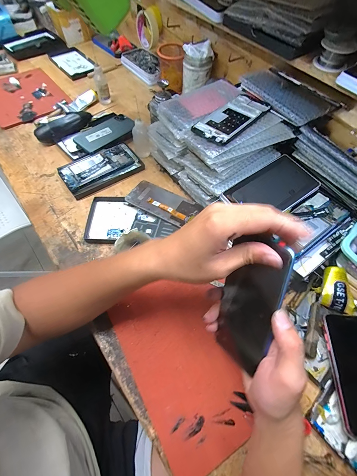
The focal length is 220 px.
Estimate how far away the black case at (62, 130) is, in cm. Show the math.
Opposite edges: (36, 138), (92, 116)
Real size ≈ 15.3 cm
Size in the image = √((92 - 36)² + (138 - 116)²) = 60 px
Distance from the camera = focal length × real size / size in the image = 220 × 15.3 / 60 = 56.1 cm
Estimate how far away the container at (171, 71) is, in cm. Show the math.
Opposite edges: (175, 43), (175, 92)
Real size ≈ 14.7 cm
Size in the image = 92 - 43 = 49 px
Distance from the camera = focal length × real size / size in the image = 220 × 14.7 / 49 = 66.0 cm
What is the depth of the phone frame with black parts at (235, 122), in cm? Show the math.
Opposite edges: (191, 130), (270, 107)
Real size ≈ 14.7 cm
Size in the image = √((270 - 191)² + (130 - 107)²) = 82 px
Distance from the camera = focal length × real size / size in the image = 220 × 14.7 / 82 = 39.4 cm
